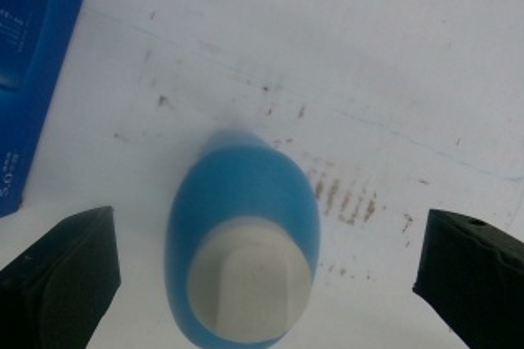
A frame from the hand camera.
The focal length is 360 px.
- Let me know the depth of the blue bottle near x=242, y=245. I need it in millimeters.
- 90 millimeters
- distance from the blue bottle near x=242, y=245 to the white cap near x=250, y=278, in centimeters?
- 0.8 centimeters
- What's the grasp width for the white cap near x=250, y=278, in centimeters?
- 3.1 centimeters
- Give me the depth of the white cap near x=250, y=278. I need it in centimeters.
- 8.9 centimeters
